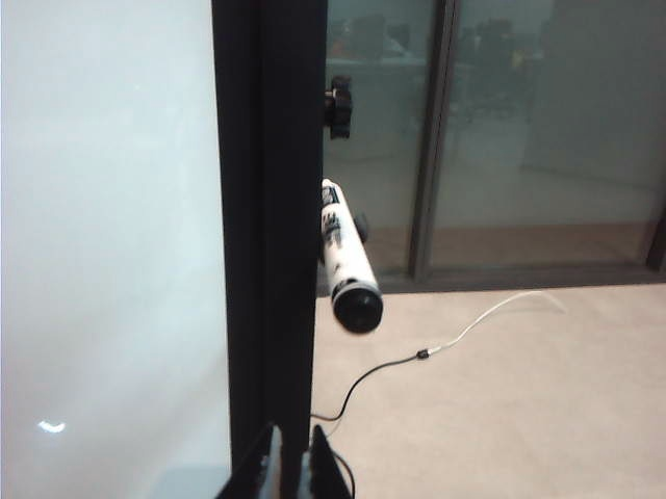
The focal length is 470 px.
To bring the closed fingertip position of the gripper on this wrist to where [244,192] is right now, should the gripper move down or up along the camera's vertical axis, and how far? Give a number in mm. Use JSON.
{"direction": "up", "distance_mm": 57}

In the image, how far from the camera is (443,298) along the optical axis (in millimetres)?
1895

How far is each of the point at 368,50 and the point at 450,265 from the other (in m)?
0.860

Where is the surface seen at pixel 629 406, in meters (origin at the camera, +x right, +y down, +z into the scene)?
(0.827, 0.454, 1.354)

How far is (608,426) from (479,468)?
42.0 cm

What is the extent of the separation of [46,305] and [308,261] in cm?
10.7

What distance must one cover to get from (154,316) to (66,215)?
5.2 cm

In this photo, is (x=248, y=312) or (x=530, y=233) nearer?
(x=248, y=312)

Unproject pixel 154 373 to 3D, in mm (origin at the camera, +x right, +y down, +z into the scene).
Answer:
(-81, 55, 208)

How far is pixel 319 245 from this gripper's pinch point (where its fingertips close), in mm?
92

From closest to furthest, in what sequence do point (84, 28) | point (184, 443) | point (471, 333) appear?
point (84, 28), point (184, 443), point (471, 333)

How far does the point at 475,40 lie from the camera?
59.30 inches

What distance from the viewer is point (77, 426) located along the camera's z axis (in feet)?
0.701

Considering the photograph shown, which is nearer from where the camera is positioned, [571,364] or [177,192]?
[177,192]

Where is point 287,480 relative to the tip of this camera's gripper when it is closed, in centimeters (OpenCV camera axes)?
(-1.5, 7.2, 12.6)

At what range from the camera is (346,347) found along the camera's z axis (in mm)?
1574

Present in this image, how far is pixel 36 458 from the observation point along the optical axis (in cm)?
21.8

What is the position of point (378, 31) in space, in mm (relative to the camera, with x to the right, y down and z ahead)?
(121, -669, 1468)

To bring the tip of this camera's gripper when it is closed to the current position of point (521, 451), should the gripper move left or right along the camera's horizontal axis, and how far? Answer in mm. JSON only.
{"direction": "right", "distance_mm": 466}

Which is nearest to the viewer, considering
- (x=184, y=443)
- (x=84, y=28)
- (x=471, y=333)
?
(x=84, y=28)

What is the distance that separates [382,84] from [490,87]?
364mm

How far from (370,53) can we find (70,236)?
1462 mm

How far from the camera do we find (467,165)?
5.545 feet

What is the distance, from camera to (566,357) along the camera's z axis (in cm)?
156.7

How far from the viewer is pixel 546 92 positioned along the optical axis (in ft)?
5.259

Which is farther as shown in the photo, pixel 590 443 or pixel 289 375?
pixel 590 443

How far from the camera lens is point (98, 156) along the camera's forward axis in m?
0.169
